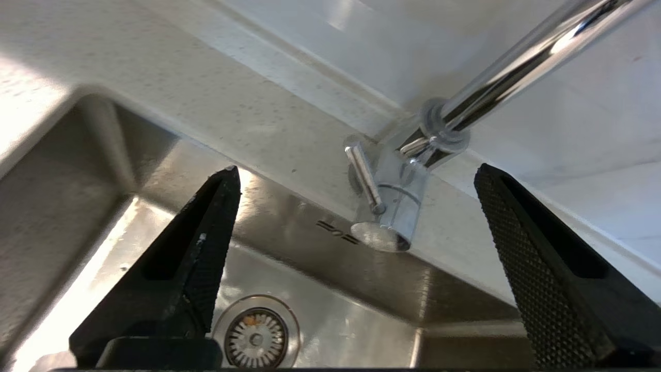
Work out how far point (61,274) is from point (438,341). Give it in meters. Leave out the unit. 0.493
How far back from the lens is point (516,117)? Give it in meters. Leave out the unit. 0.289
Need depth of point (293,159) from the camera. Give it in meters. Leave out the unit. 0.315
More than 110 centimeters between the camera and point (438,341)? No
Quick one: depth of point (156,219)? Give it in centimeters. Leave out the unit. 46.3
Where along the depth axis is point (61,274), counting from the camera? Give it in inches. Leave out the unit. 15.7
